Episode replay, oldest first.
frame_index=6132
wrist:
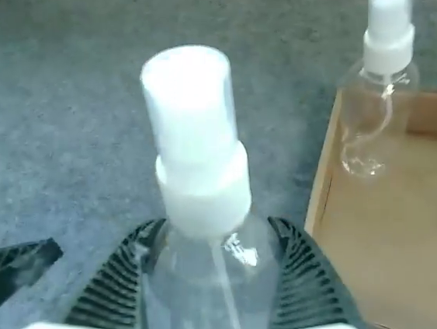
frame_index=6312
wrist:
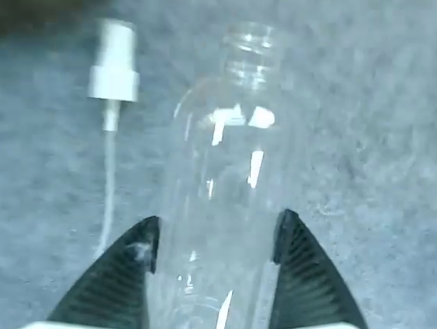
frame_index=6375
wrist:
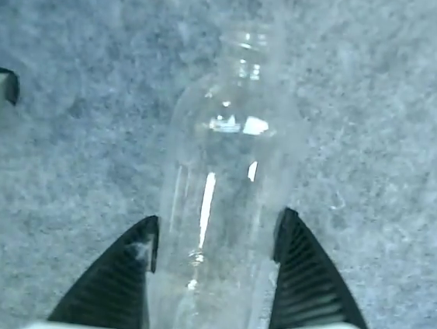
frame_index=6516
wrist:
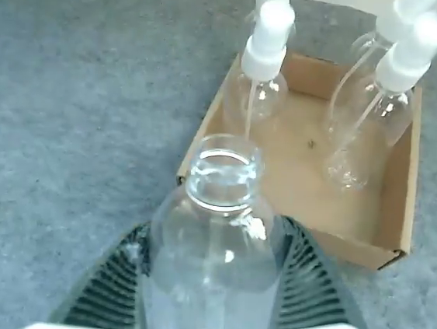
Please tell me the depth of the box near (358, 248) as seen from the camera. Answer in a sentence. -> The distance from the camera to the box near (358, 248) comes out to 221 mm.
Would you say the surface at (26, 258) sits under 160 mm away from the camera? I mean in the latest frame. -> no
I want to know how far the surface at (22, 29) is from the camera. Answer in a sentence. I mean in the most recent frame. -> The surface at (22, 29) appears at a camera distance of 388 mm.
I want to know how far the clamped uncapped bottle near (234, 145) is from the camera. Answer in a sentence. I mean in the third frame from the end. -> The range from the camera to the clamped uncapped bottle near (234, 145) is 172 mm.
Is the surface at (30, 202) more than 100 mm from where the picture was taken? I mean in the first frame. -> yes
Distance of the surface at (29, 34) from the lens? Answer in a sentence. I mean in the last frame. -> The estimated depth of the surface at (29, 34) from the camera is 383 mm.
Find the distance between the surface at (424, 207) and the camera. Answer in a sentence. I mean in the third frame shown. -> The distance from the camera to the surface at (424, 207) comes out to 137 mm.
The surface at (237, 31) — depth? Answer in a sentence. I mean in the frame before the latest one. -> The camera sees the surface at (237, 31) at a depth of 115 mm.
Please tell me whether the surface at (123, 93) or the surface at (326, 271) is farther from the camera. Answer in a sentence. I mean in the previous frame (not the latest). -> Of the two, the surface at (123, 93) and the surface at (326, 271), the farther is the surface at (123, 93).
